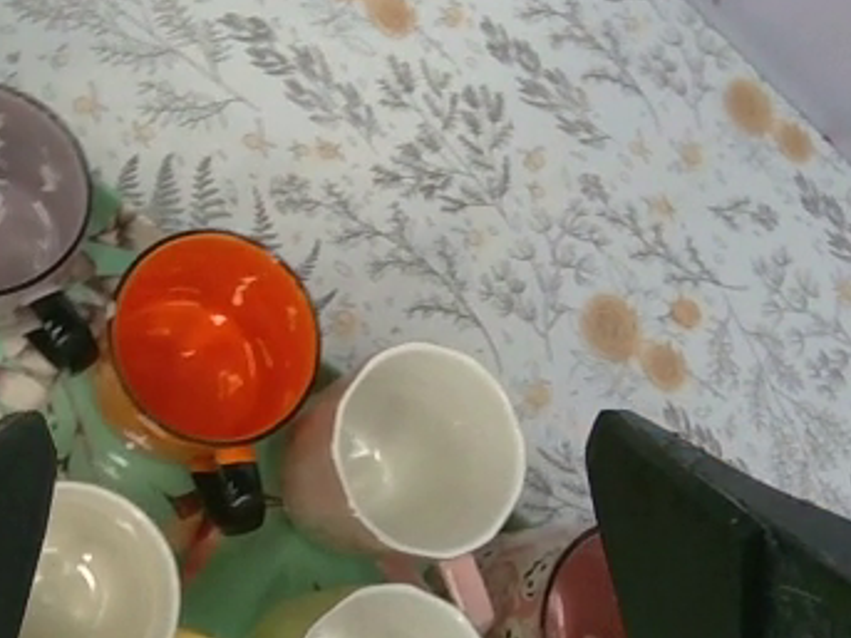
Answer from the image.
Looking from the camera, should the label 'the pink mug near x=405, y=455 is on the right of the black handle near x=229, y=487' be rejected?
A) yes
B) no
Answer:
B
A list of the two items meant to run from left to right was accidentally written right to left. Which item heads that mistaken list, the black handle near x=229, y=487 or the pink mug near x=405, y=455?
A) the pink mug
B) the black handle
Answer:
A
